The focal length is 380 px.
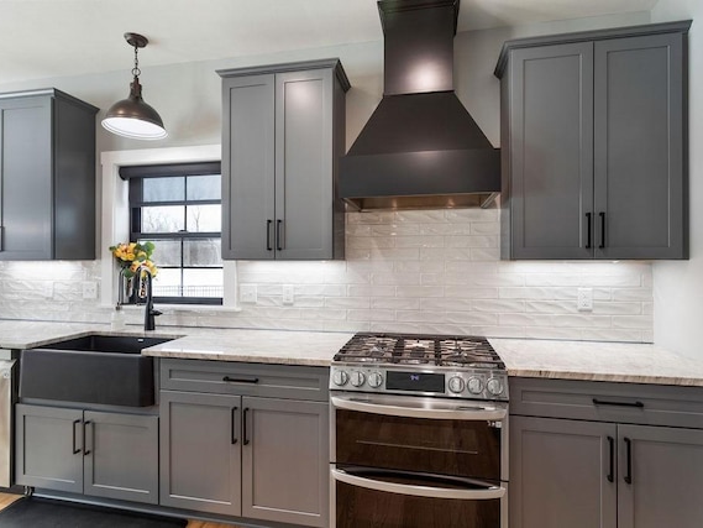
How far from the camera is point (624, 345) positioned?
7.08 ft

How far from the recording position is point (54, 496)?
2.30 meters

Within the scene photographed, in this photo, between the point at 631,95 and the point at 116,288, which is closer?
the point at 631,95

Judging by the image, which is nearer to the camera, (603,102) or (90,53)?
(603,102)

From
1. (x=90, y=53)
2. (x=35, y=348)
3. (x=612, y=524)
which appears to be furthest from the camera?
(x=90, y=53)

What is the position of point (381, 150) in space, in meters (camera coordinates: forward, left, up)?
(2.00, -0.16, 0.59)

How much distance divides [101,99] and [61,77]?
44 centimetres

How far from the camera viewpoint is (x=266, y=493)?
1.95 meters

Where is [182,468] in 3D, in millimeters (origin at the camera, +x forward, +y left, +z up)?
(2046, 893, -1077)

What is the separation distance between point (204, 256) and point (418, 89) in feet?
6.37

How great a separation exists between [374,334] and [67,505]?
2034mm

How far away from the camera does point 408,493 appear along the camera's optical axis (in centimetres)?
172

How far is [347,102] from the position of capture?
8.44 feet

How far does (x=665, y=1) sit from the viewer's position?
6.71ft

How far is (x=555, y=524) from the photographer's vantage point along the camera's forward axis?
1.66 m

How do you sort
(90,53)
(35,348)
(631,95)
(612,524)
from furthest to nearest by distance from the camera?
(90,53) > (35,348) > (631,95) > (612,524)

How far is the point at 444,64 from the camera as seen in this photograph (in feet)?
7.03

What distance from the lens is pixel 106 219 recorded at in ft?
9.64

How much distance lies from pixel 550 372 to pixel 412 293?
0.98 m

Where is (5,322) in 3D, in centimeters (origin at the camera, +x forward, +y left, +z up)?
(304, 269, -45)

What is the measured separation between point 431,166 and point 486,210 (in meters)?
0.69

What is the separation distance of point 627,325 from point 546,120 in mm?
1274

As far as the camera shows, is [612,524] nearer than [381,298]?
Yes
